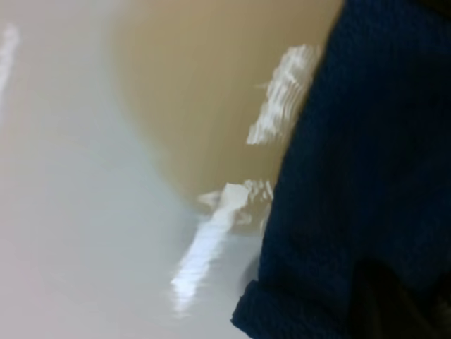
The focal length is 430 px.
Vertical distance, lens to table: 128 mm.
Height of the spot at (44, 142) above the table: 0 mm.
